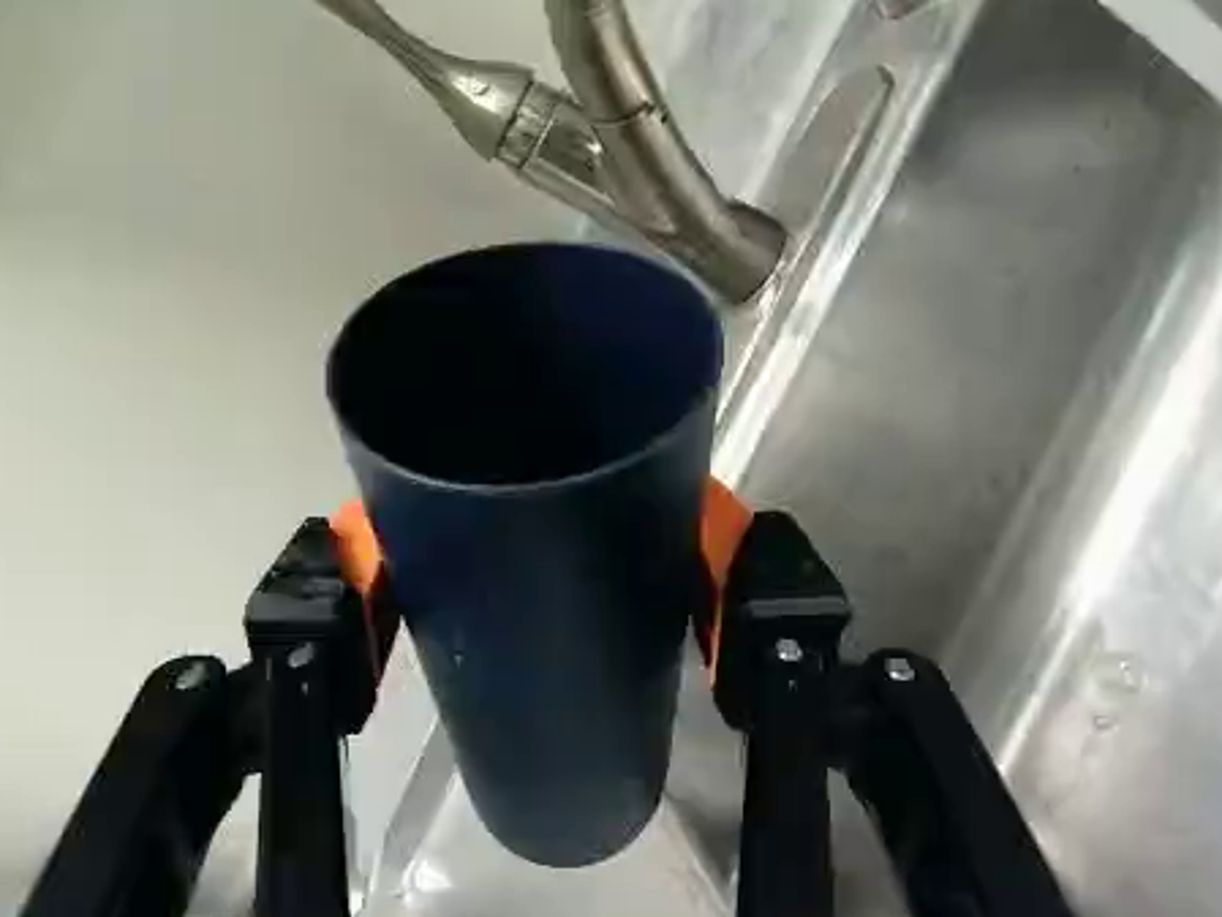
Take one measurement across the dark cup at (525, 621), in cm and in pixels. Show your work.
True span ≈ 16.6 cm
Edges: (525, 246), (525, 858)
Span in the image = 858 - 246 = 612 px
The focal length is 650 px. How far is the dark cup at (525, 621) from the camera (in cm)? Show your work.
Depth = focal length × true span / span in the image = 650 × 16.6 / 612 = 17.6 cm
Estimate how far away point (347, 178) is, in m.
0.399
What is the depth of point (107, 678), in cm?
40.5
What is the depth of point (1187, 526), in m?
0.327
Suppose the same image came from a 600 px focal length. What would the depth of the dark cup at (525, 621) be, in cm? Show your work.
Depth = focal length × true span / span in the image = 600 × 16.6 / 612 = 16.3 cm
